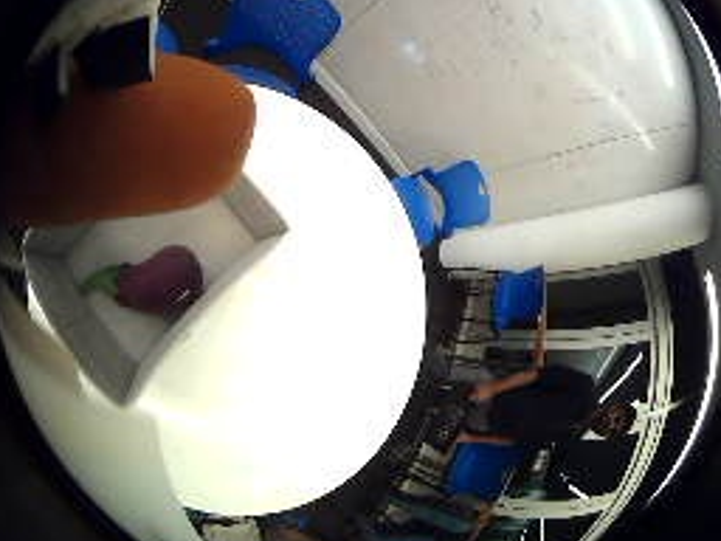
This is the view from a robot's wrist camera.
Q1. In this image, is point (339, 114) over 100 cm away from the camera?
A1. yes

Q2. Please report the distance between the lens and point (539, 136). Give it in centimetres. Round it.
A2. roughly 99 cm

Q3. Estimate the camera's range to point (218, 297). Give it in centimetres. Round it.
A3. roughly 22 cm

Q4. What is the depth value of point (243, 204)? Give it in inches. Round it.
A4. roughly 12 in

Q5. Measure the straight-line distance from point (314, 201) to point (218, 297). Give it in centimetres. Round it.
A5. roughly 33 cm

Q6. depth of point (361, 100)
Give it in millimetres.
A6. roughly 1400 mm

